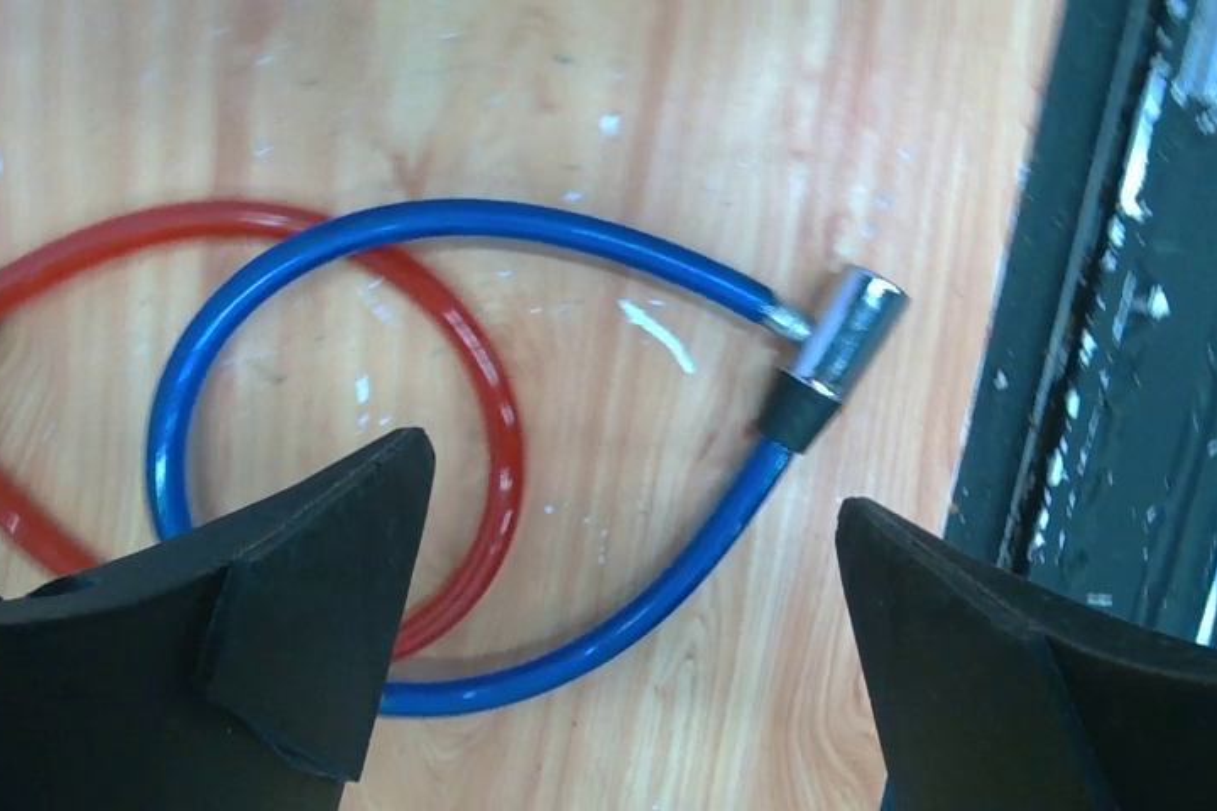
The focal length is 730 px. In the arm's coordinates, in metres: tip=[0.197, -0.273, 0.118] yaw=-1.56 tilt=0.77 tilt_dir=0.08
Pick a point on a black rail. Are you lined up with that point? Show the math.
Black rail: pixel (1182, 338)
Spot straight below the gripper: (647, 433)
Error right in the image ≈ 0.178 m
Error up in the image ≈ 0.036 m
Image right, in the arm's axes = (cos(yaw), sin(yaw)) = (cos(-1.56), sin(-1.56)) = (0.011, -1.000)
Image up, in the arm's axes = (-sin(yaw), cos(yaw)) = (1.000, 0.011)
Move = error right × image right + error up × image up = 0.178 × (0.011, -1.000) + 0.036 × (1.000, 0.011) = (0.038, -0.178) m
New position = tip + move = (0.197, -0.273) + (0.038, -0.178) = (0.235, -0.451) m
Length of the move = √(0.038² + (-0.178)²) = 0.182 m
Lined up (within 0.02 m)? 0.182 ≥ 0.02, so no
